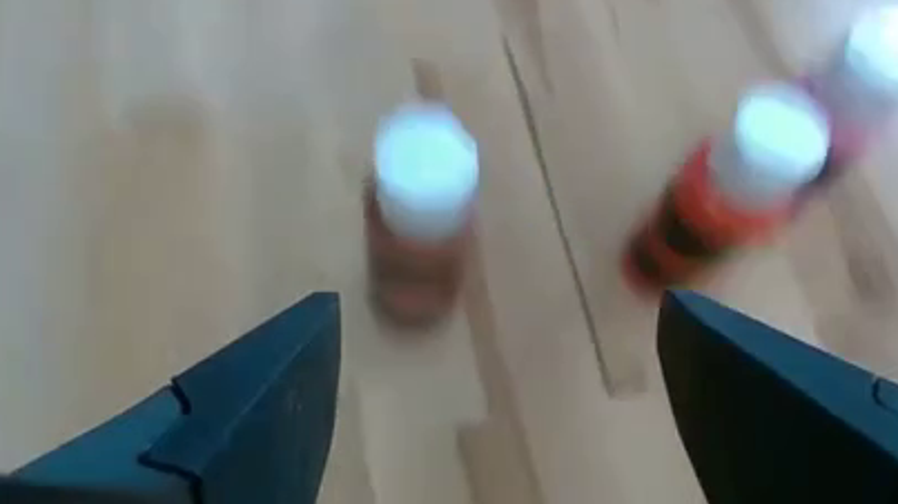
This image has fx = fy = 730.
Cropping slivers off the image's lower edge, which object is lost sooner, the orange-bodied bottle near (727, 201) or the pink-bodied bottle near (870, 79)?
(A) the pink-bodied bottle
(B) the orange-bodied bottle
(B)

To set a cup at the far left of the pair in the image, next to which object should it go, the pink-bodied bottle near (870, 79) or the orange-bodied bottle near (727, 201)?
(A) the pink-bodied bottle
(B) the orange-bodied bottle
(B)

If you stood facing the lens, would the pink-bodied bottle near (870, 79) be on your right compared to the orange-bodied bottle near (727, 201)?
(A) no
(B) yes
(A)

